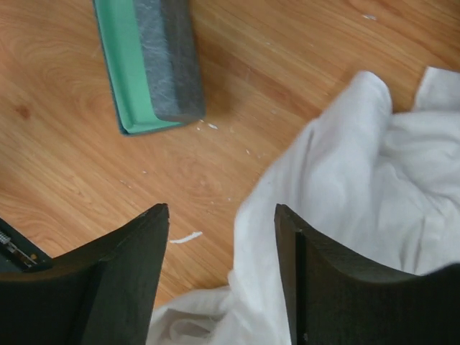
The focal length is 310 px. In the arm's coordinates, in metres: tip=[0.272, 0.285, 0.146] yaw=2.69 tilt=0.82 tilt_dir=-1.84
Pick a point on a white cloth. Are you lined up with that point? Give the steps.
White cloth: pixel (376, 165)
Where the gripper would land if lowered vertically: (252, 184)
Offset right in the picture ≈ 0.085 m
Offset up in the picture ≈ 0.020 m
Picture right, in the arm's axes = (cos(yaw), sin(yaw)) = (cos(2.69), sin(2.69)) = (-0.900, 0.436)
Picture up, in the arm's axes = (-sin(yaw), cos(yaw)) = (-0.436, -0.900)
Move = offset right × picture right + offset up × picture up = 0.085 × (-0.900, 0.436) + 0.020 × (-0.436, -0.900) = (-0.085, 0.019) m
New position = tip + move = (0.272, 0.285) + (-0.085, 0.019) = (0.187, 0.304) m
Distance to move = √((-0.085)² + 0.019²) = 0.087 m
Lined up (within 0.02 m)? 0.087 ≥ 0.02, so no
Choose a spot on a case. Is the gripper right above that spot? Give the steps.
Case: pixel (153, 64)
Where the gripper would land if lowered vertically: (252, 184)
Offset right in the picture ≈ -0.052 m
Offset up in the picture ≈ 0.082 m
Picture right, in the arm's axes = (cos(yaw), sin(yaw)) = (cos(2.69), sin(2.69)) = (-0.900, 0.436)
Picture up, in the arm's axes = (-sin(yaw), cos(yaw)) = (-0.436, -0.900)
Move = offset right × picture right + offset up × picture up = -0.052 × (-0.900, 0.436) + 0.082 × (-0.436, -0.900) = (0.011, -0.096) m
New position = tip + move = (0.272, 0.285) + (0.011, -0.096) = (0.283, 0.189) m
Distance to move = √(0.011² + (-0.096)²) = 0.097 m
Lined up (within 0.02 m)? 0.097 ≥ 0.02, so no
